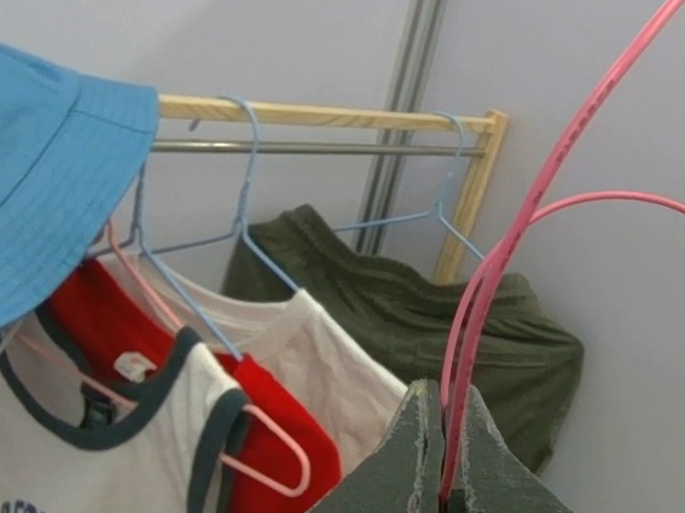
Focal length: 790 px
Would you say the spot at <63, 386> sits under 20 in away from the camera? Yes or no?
no
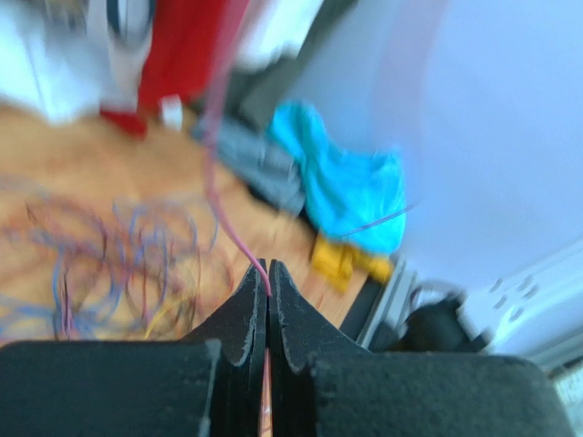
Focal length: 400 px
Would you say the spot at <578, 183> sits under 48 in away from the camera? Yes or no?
yes
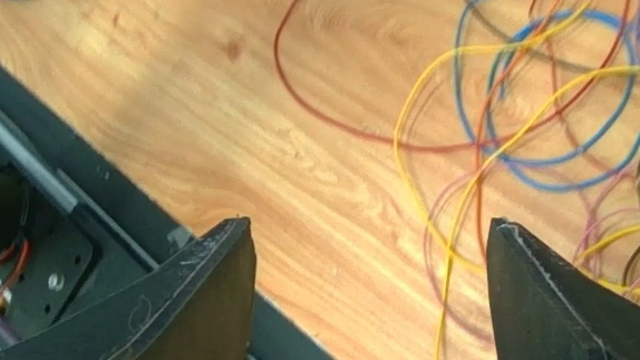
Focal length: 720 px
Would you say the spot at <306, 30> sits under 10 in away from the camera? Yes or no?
no
